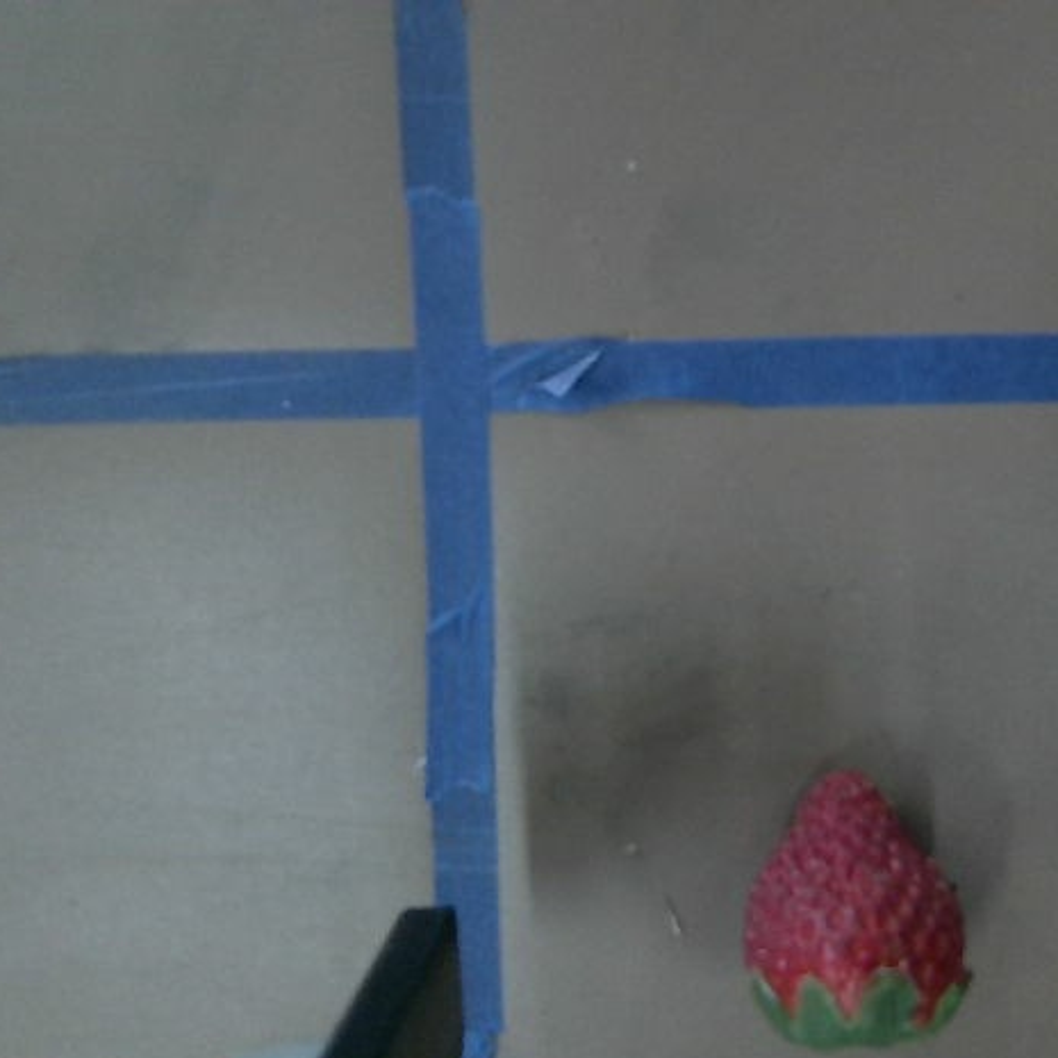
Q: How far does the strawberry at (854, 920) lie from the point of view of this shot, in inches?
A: 5.5
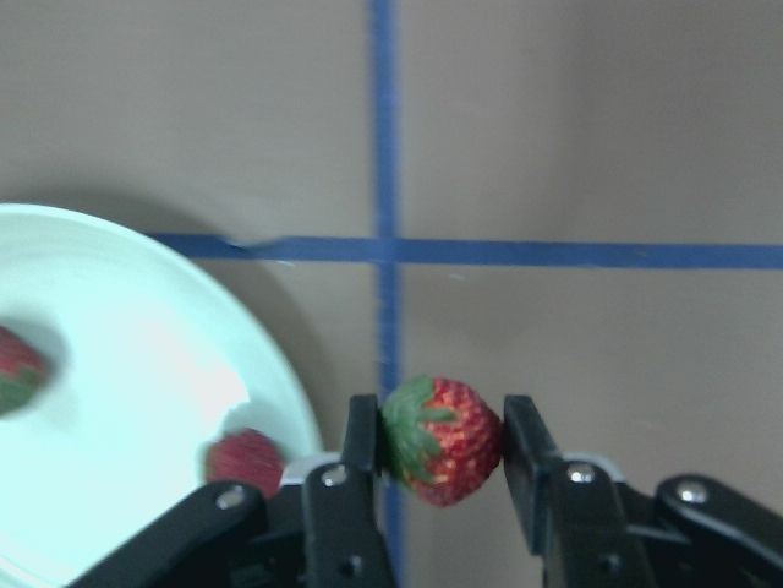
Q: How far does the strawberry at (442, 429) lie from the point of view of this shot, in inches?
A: 5.5
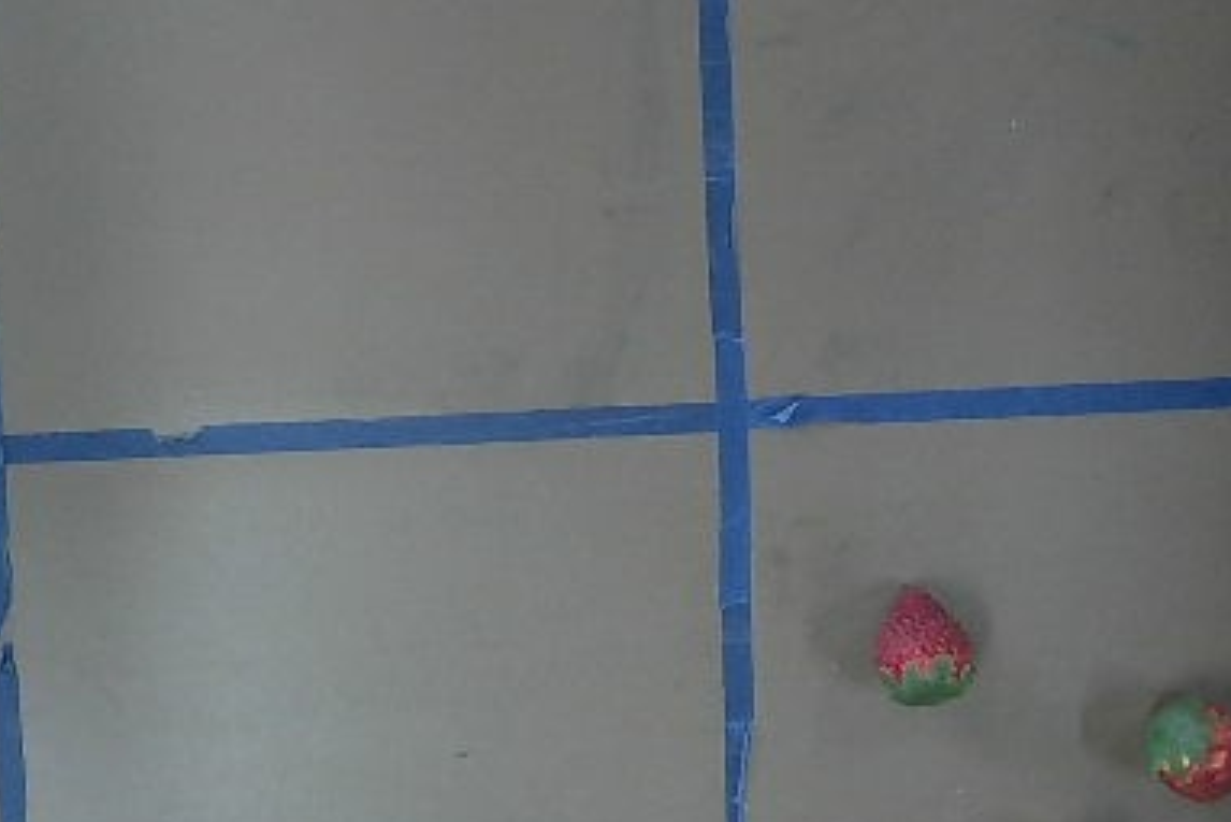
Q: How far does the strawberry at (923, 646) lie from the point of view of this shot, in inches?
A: 18.3
